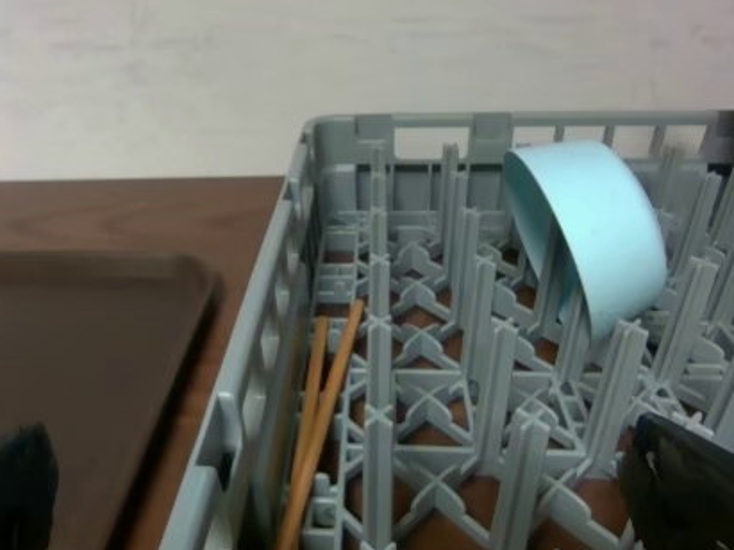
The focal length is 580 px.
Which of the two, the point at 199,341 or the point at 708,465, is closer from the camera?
the point at 708,465

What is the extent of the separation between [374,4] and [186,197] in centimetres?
25.8

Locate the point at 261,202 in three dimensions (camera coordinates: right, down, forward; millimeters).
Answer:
(-103, -70, 556)

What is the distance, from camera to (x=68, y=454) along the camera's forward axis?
0.298m

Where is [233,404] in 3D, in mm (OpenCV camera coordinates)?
(-48, 46, 203)

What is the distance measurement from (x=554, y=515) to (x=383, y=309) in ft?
0.502

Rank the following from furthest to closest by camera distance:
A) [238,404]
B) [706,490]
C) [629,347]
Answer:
[629,347]
[238,404]
[706,490]

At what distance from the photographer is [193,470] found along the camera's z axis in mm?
174

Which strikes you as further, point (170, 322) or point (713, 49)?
point (713, 49)

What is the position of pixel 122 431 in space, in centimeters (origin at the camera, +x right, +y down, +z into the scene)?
(-13.5, 8.6, 31.3)

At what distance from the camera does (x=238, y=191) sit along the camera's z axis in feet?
1.890

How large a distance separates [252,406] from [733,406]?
0.690 ft

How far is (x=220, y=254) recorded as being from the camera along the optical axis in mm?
473

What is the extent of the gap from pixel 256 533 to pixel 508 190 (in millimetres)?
269

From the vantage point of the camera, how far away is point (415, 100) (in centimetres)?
57.8

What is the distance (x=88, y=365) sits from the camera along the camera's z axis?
358 millimetres

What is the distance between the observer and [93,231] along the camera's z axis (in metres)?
0.508

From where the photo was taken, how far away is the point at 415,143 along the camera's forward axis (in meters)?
0.493

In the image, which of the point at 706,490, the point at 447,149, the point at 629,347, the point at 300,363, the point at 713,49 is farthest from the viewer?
the point at 713,49

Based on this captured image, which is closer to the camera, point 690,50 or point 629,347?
point 629,347

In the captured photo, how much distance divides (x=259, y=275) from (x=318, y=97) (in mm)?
353

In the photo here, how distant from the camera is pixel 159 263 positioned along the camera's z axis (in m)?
0.444

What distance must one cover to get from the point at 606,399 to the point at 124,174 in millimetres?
530
